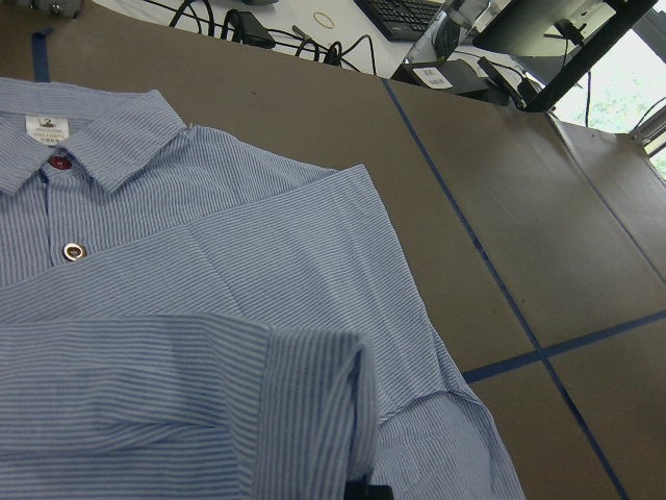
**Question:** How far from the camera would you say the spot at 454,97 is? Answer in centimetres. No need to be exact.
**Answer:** 73 cm or so.

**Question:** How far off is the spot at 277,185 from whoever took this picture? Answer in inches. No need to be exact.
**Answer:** The spot at 277,185 sits about 17 in away.

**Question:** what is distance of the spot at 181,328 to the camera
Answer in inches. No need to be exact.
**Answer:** The spot at 181,328 sits about 10 in away.

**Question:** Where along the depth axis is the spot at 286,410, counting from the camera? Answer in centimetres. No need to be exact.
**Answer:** 19 cm, roughly.

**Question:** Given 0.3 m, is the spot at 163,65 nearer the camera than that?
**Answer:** No

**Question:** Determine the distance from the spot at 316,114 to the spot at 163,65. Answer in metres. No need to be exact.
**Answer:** Best guess: 0.16 m.

